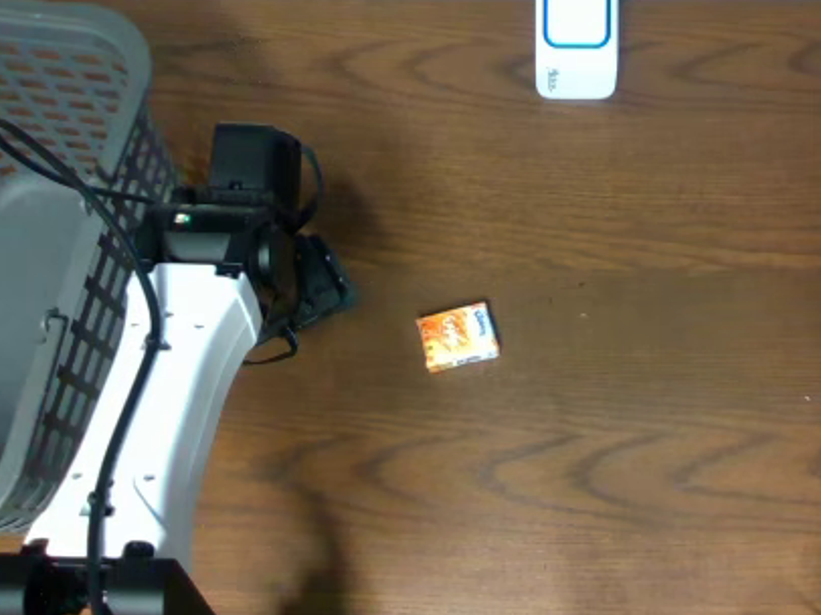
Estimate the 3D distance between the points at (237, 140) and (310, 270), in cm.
14.4
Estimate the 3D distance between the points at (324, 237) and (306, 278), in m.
0.05
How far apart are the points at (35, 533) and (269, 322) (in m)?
0.28
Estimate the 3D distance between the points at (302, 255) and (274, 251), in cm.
16.7
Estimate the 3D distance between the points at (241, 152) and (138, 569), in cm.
30.2
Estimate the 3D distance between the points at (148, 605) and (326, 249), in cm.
40.6
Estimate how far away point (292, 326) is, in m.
0.72
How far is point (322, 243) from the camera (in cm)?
76.3
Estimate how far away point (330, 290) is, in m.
0.73
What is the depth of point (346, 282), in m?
0.76
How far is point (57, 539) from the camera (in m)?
0.42
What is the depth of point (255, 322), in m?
0.56
